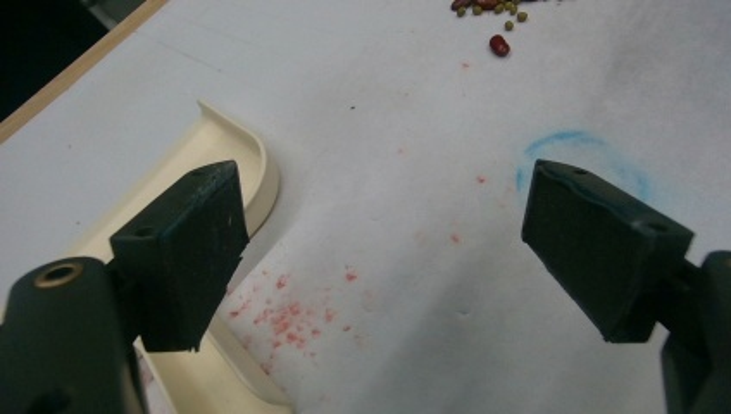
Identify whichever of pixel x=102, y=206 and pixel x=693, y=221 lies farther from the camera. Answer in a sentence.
In terms of distance to the camera, between pixel x=102, y=206 and pixel x=693, y=221 the larger belongs to pixel x=102, y=206.
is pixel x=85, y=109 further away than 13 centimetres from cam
yes
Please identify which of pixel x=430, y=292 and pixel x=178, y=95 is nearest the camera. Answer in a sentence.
Comparing pixel x=430, y=292 with pixel x=178, y=95, the nearer to the camera is pixel x=430, y=292.
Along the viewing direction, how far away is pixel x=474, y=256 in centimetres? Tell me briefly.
The depth of pixel x=474, y=256 is 14.5 centimetres.
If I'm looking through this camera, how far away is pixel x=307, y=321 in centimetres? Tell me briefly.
The distance from the camera to pixel x=307, y=321 is 15.3 centimetres.
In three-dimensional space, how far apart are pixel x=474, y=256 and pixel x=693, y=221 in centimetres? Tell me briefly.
The straight-line distance between pixel x=474, y=256 and pixel x=693, y=221 is 7.4 centimetres.
